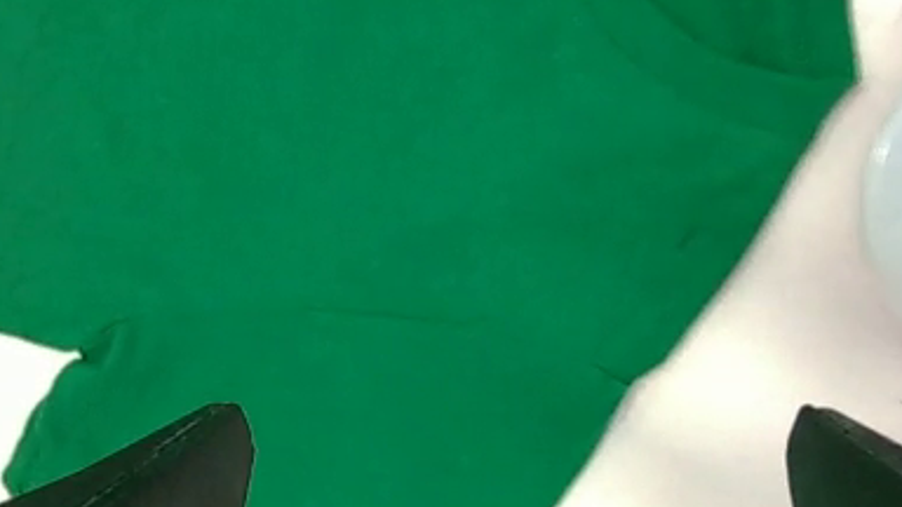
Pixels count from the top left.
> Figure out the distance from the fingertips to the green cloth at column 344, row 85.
7.7 inches.
